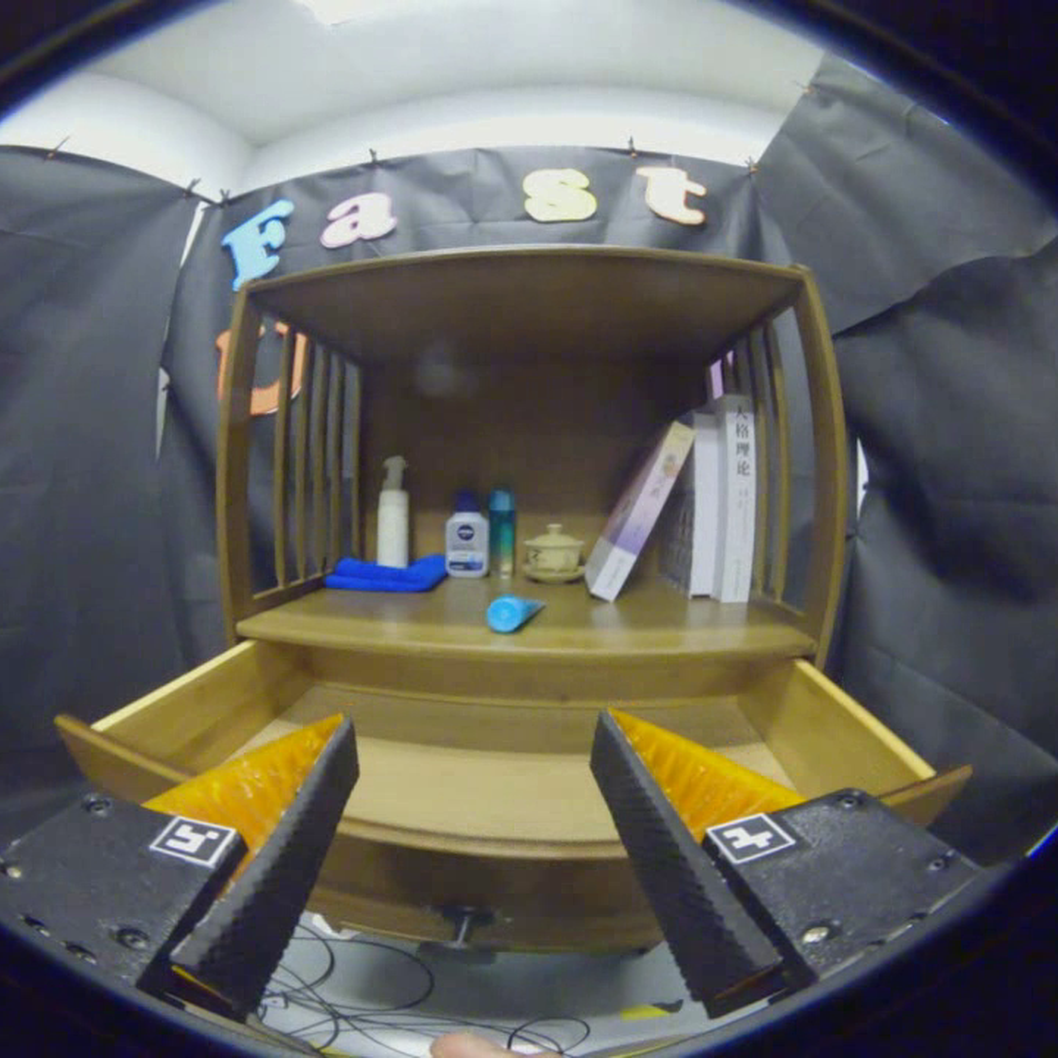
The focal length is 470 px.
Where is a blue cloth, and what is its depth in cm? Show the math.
Location: (359, 575)
Edges: (325, 578), (445, 572)
Size in the image = sqrt((445 - 325)^2 + (578 - 572)^2) = 120 px
True size ≈ 14.5 cm
Distance = focal length * true size / size in the image = 470 * 14.5 / 120 = 56.8 cm
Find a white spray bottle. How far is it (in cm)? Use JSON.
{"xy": [391, 509], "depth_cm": 66.2}
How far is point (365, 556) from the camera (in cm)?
71.6
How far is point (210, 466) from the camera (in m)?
1.012
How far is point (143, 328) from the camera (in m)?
0.884
